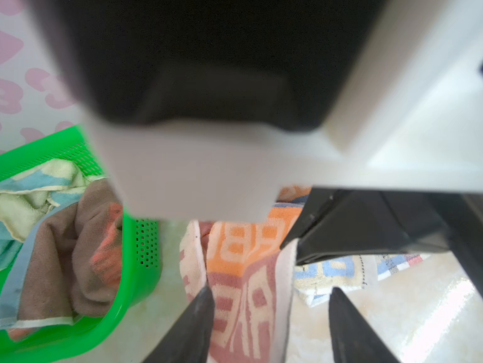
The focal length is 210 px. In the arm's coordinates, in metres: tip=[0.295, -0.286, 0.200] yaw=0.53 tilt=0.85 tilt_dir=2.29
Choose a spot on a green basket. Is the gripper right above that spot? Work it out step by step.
Green basket: pixel (59, 342)
Where the gripper would land: (273, 295)
Gap right in the picture ≈ -0.239 m
Gap up in the picture ≈ -0.054 m
Picture right, in the arm's axes = (cos(yaw), sin(yaw)) = (cos(0.53), sin(0.53)) = (0.863, 0.506)
Picture up, in the arm's axes = (-sin(yaw), cos(yaw)) = (-0.506, 0.863)
Move = gap right × picture right + gap up × picture up = -0.239 × (0.863, 0.506) + (-0.054) × (-0.506, 0.863) = (-0.179, -0.168) m
New position = tip + move = (0.295, -0.286) + (-0.179, -0.168) = (0.116, -0.454) m
Distance to move = √((-0.179)² + (-0.168)²) = 0.245 m
Lined up (within 0.02 m)? 0.245 ≥ 0.02, so no
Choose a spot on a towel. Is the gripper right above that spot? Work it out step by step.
Towel: pixel (63, 278)
Where the gripper would land: (273, 295)
Gap right in the picture ≈ -0.263 m
Gap up in the picture ≈ 0.001 m
Picture right, in the arm's axes = (cos(yaw), sin(yaw)) = (cos(0.53), sin(0.53)) = (0.863, 0.506)
Picture up, in the arm's axes = (-sin(yaw), cos(yaw)) = (-0.506, 0.863)
Move = gap right × picture right + gap up × picture up = -0.263 × (0.863, 0.506) + 0.001 × (-0.506, 0.863) = (-0.227, -0.132) m
New position = tip + move = (0.295, -0.286) + (-0.227, -0.132) = (0.068, -0.418) m
Distance to move = √((-0.227)² + (-0.132)²) = 0.263 m
Lined up (within 0.02 m)? 0.263 ≥ 0.02, so no
